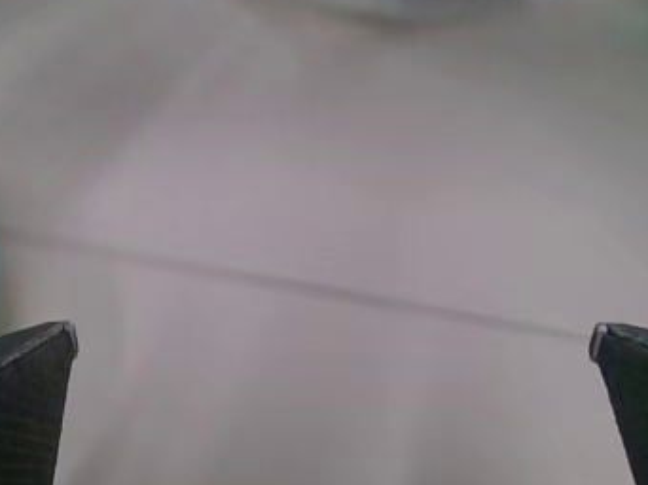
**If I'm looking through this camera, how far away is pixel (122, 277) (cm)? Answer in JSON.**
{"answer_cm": 24.1}

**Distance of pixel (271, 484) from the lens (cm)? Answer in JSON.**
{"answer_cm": 17.9}

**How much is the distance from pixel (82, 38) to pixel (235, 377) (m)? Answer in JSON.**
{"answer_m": 0.288}

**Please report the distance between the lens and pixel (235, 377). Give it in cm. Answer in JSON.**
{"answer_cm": 20.8}

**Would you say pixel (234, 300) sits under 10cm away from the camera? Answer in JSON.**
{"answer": false}

